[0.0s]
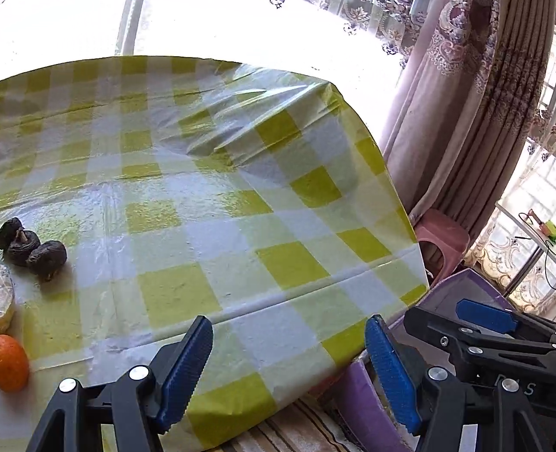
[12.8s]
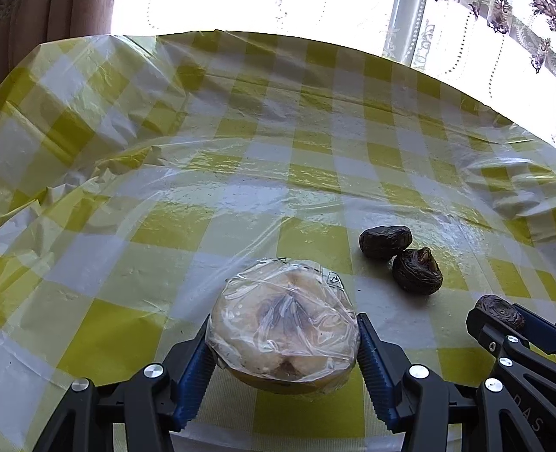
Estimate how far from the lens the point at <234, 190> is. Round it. About 10 inches.
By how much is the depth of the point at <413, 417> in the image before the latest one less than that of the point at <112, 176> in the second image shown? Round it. 8 inches.
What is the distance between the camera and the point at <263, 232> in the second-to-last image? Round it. About 11 inches.
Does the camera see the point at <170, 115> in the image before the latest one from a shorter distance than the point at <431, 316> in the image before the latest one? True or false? False.
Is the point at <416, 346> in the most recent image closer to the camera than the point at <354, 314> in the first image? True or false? True.
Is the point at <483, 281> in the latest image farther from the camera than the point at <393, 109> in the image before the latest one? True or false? False.
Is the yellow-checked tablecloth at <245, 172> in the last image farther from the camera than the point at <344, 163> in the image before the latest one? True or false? False.
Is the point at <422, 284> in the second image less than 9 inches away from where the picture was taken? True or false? True.
